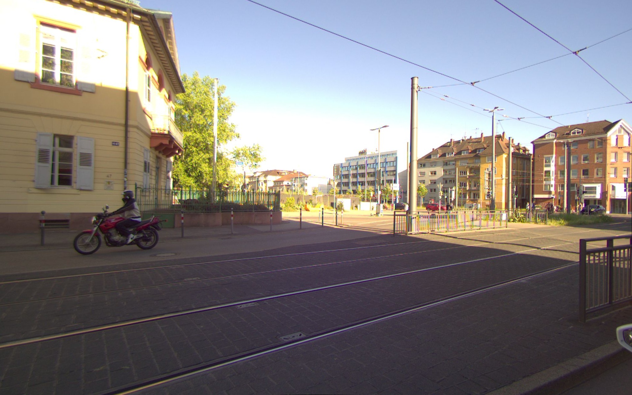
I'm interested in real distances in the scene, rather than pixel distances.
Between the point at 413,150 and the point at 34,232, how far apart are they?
14614 mm

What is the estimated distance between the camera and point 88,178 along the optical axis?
13.0 meters

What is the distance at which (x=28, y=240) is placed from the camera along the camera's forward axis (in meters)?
9.96

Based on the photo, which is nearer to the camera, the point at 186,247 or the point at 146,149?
the point at 186,247

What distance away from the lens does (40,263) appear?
6.91 meters

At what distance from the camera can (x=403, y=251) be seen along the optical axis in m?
8.81

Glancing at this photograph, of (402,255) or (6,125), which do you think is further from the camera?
(6,125)

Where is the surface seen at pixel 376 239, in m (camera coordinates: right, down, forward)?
(1.97, 1.27, 10.99)

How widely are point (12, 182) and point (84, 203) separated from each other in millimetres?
2263

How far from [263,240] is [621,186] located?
3471 inches

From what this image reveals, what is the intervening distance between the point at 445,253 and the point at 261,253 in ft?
15.2

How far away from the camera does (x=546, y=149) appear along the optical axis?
79.3 meters

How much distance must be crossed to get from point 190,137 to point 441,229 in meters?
45.8

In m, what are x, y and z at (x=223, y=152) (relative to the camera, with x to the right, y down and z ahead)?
(-17.29, -8.28, 58.78)

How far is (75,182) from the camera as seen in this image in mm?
12843

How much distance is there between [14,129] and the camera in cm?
1189

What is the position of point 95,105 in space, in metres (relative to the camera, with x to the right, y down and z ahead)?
(-9.08, -3.72, 13.21)

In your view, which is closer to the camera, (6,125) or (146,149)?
(6,125)

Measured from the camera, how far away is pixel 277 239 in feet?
36.9

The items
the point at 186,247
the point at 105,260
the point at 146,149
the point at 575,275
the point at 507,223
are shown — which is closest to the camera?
the point at 575,275

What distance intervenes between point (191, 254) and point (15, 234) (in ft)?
25.8

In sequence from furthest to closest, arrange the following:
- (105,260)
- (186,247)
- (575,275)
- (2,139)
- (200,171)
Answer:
(200,171) → (2,139) → (186,247) → (105,260) → (575,275)

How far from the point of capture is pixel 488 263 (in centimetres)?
721
